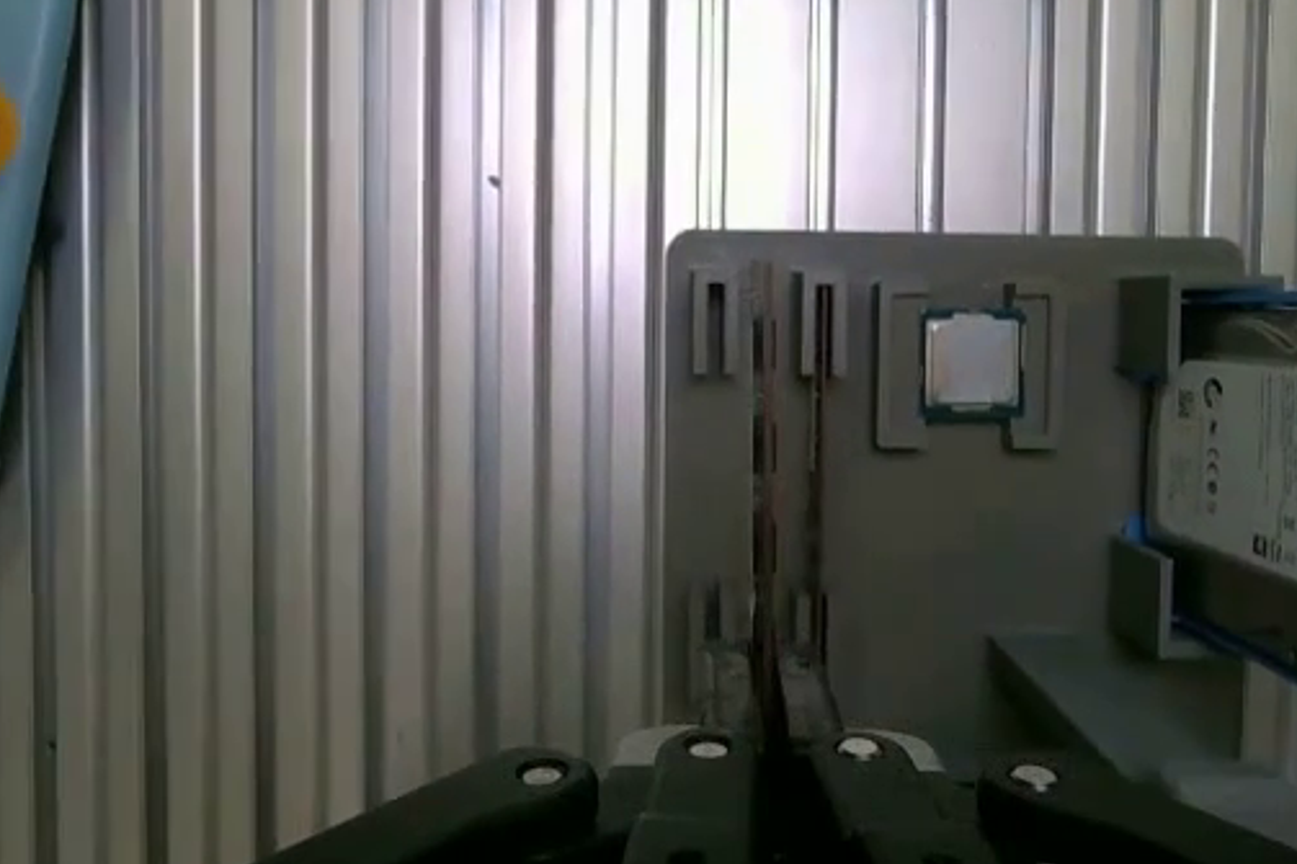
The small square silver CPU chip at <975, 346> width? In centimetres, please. I'd put it at 3.4 cm.
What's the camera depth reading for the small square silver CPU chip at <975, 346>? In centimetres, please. It's roughly 34.6 cm from the lens.
